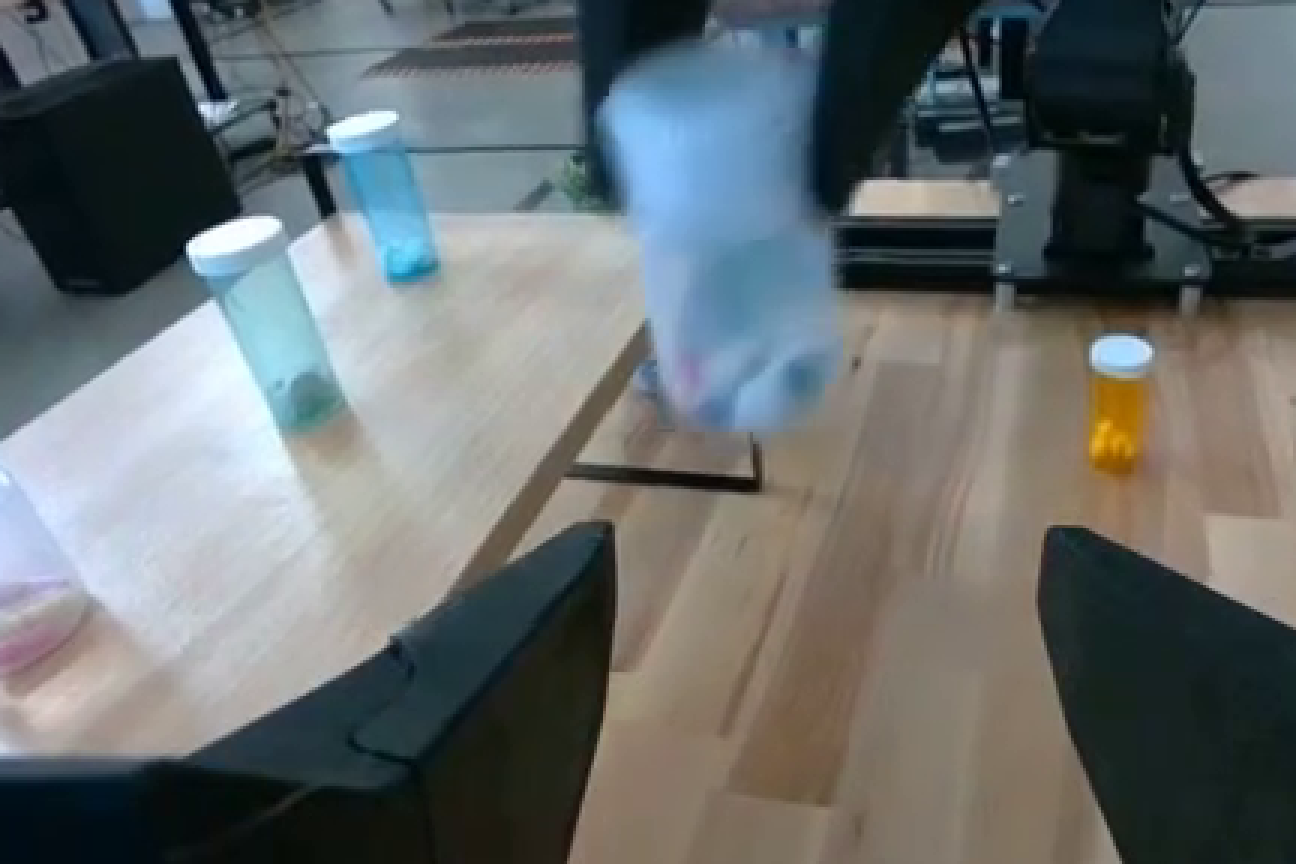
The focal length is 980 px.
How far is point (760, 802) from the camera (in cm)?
33.9
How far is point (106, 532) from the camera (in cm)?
26.7
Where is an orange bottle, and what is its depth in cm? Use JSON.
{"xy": [1123, 352], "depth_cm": 43.8}
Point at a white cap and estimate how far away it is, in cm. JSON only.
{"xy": [244, 244], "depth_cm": 28.2}
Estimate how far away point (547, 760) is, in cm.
7.9
